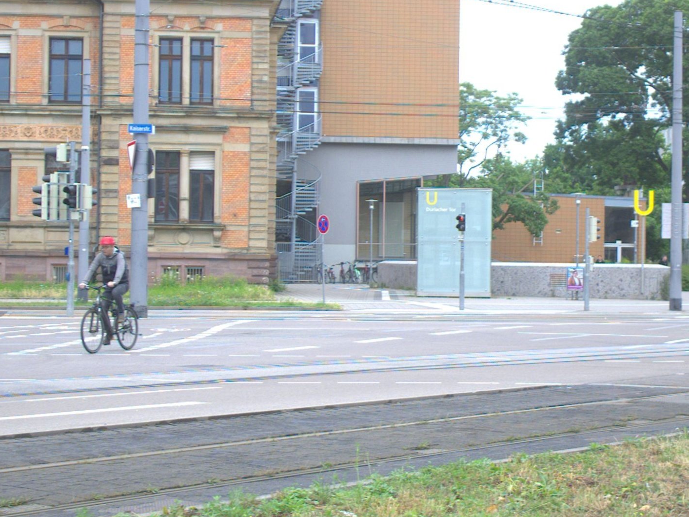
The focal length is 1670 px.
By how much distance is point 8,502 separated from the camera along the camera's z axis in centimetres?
975

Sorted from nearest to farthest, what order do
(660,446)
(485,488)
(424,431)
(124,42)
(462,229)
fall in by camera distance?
1. (485,488)
2. (660,446)
3. (424,431)
4. (124,42)
5. (462,229)

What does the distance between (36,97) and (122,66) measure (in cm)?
341

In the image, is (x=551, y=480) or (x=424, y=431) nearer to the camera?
(x=551, y=480)

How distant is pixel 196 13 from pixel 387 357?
36.9 m

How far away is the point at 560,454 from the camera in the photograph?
445 inches

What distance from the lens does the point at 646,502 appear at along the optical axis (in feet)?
30.2

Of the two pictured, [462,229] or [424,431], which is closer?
[424,431]

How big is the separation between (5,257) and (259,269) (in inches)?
363

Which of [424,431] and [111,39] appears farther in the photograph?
[111,39]

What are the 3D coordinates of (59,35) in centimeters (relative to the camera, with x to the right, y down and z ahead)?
(-1036, -805, 6053)

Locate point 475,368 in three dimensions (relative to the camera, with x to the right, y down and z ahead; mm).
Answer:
(1805, 1512, 23107)

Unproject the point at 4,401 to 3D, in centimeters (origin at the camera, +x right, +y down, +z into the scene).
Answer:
(-340, 142, 1661)

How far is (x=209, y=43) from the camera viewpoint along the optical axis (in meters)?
60.6

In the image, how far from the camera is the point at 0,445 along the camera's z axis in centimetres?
1228

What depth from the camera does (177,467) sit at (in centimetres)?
1132

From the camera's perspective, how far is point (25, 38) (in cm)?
6053

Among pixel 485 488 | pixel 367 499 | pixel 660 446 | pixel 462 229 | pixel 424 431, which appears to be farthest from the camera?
pixel 462 229

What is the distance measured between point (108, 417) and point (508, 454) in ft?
13.4

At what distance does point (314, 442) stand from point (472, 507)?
413 cm

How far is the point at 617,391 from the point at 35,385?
6493 mm

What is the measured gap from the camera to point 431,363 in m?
23.9

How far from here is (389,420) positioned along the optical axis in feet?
48.7
